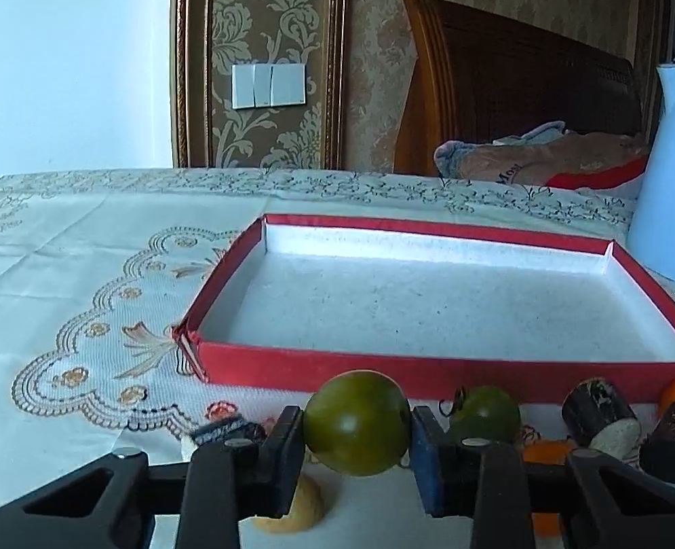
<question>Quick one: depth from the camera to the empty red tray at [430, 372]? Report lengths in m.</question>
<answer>0.252 metres.</answer>
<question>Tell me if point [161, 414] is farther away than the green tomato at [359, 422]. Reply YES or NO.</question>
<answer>YES.</answer>
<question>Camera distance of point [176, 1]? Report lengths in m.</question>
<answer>0.798 metres.</answer>
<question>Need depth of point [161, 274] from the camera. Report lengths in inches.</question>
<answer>15.6 inches.</answer>
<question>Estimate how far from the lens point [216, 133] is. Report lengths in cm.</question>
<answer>96.2 centimetres.</answer>
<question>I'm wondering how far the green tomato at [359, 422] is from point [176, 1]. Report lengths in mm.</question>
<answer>906 millimetres.</answer>
